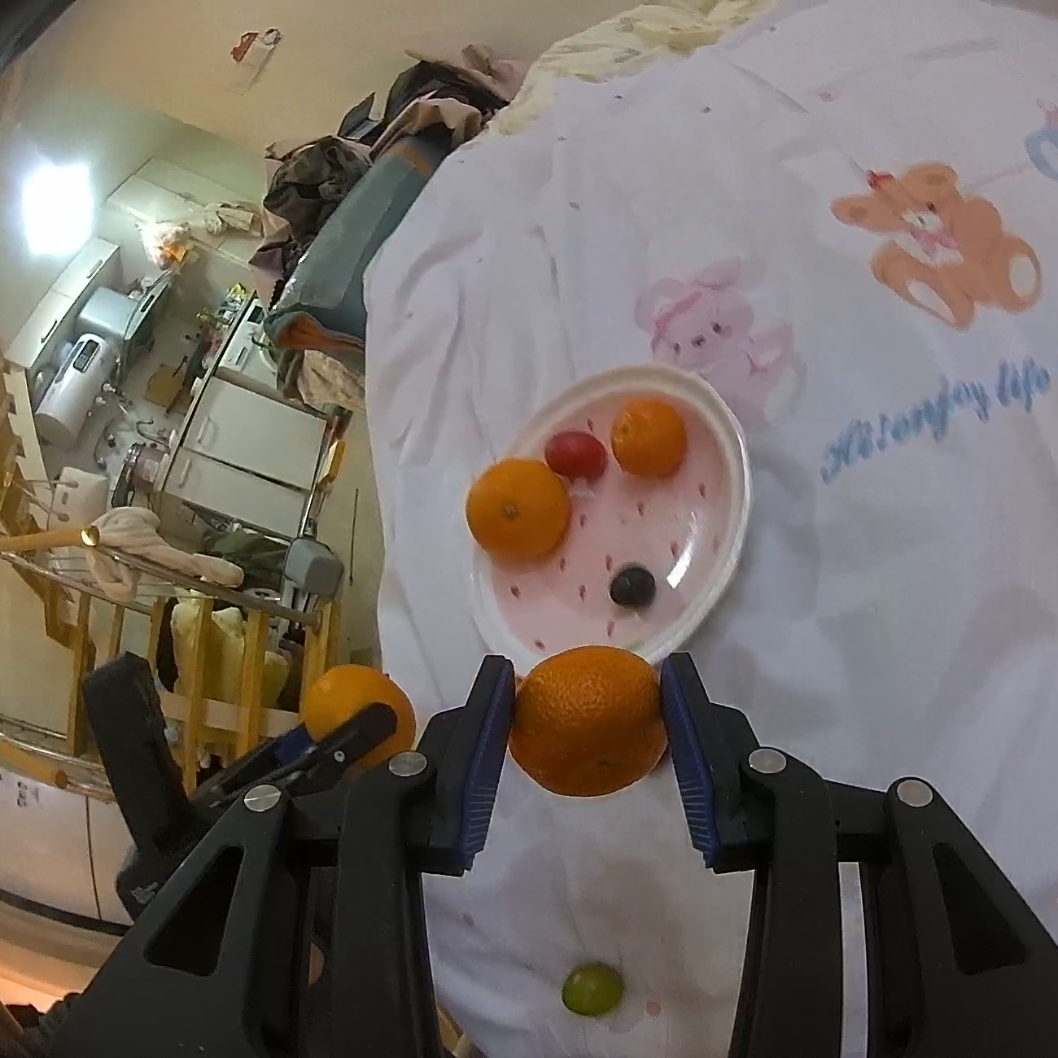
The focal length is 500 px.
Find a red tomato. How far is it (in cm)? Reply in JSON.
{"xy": [573, 453], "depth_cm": 30.9}
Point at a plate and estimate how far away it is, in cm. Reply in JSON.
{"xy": [681, 526], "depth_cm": 27.3}
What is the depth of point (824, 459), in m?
0.216
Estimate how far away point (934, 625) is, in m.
0.158
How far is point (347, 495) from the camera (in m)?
2.056
